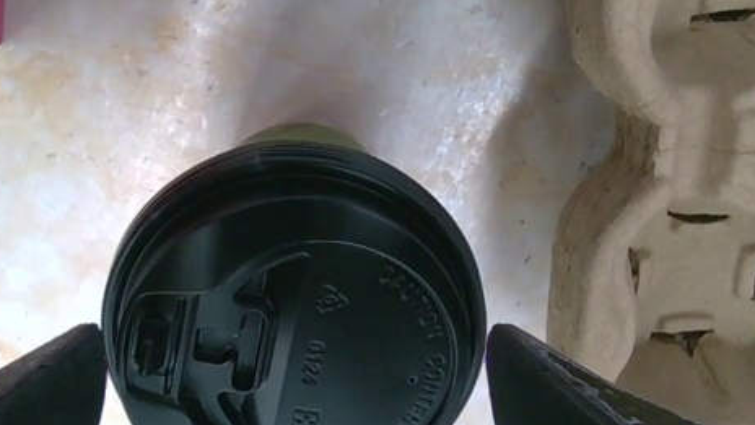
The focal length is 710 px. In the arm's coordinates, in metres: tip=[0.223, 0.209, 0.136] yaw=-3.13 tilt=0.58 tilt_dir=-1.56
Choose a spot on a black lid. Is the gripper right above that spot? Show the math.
Black lid: at (296, 310)
Going straight down, the gripper lands at: (295, 334)
Gap right in the image ≈ 0.000 m
Gap up in the image ≈ 0.009 m
Image right, in the arm's axes = (cos(yaw), sin(yaw)) = (cos(-3.13), sin(-3.13)) = (-1.000, -0.012)
Image up, in the arm's axes = (-sin(yaw), cos(yaw)) = (0.012, -1.000)
Move = gap right × image right + gap up × image up = 0.000 × (-1.000, -0.012) + 0.009 × (0.012, -1.000) = (0.000, -0.009) m
New position = tip + move = (0.223, 0.209) + (0.000, -0.009) = (0.223, 0.200) m
Length of the move = √(0.000² + (-0.009)²) = 0.009 m
Lined up (within 0.02 m)? 0.009 < 0.02, so yes
